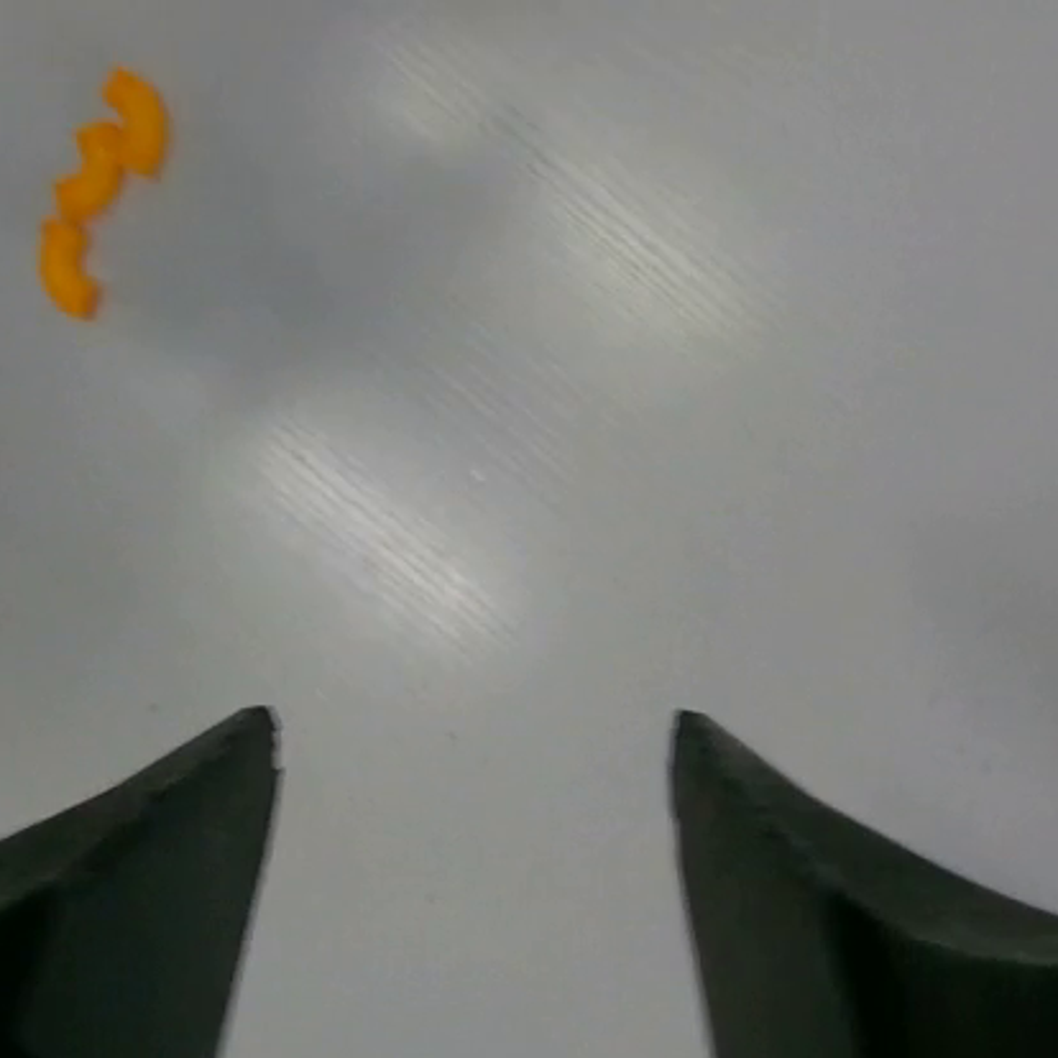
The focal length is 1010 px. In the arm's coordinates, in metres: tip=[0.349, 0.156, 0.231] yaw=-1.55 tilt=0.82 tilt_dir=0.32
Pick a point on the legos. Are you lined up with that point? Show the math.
Legos: pixel (95, 185)
Spot straight below the gripper: (682, 597)
Error right in the picture ≈ -0.244 m
Error up in the picture ≈ 0.164 m
Picture right, in the arm's axes = (cos(yaw), sin(yaw)) = (cos(-1.55), sin(-1.55)) = (0.021, -1.000)
Picture up, in the arm's axes = (-sin(yaw), cos(yaw)) = (1.000, 0.021)
Move = error right × picture right + error up × picture up = -0.244 × (0.021, -1.000) + 0.164 × (1.000, 0.021) = (0.159, 0.247) m
Goal = tip + move = (0.349, 0.156) + (0.159, 0.247) = (0.508, 0.403) m
Length of the move = √(0.159² + 0.247²) = 0.294 m
Lined up (within 0.02 m)? 0.294 ≥ 0.02, so no
